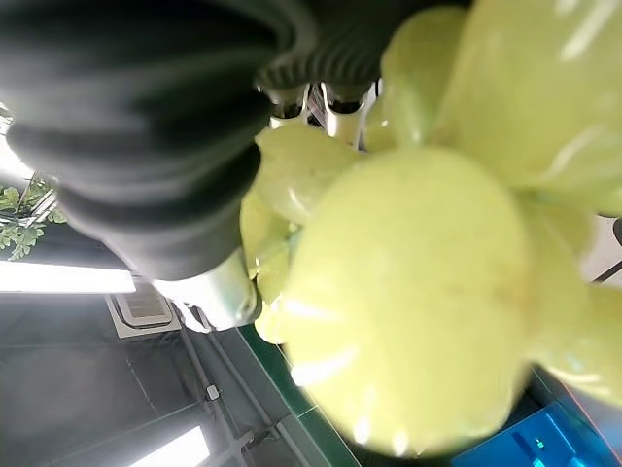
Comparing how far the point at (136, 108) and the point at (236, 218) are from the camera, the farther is the point at (236, 218).
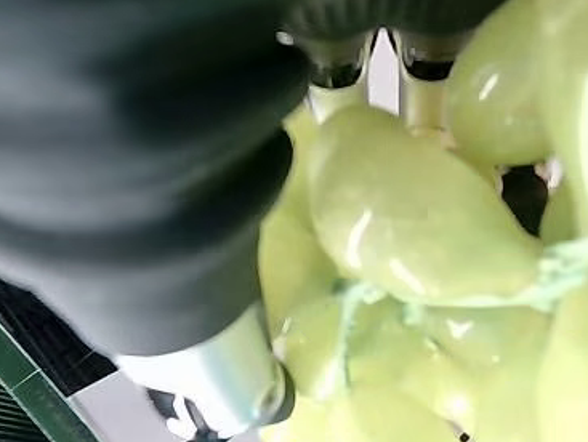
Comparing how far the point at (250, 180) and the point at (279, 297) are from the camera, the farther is the point at (279, 297).
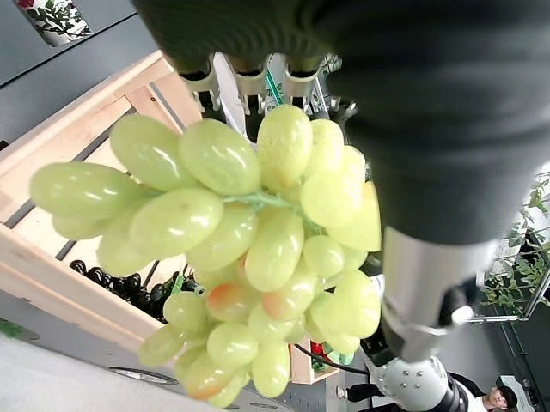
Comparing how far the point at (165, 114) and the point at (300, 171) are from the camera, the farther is the point at (165, 114).
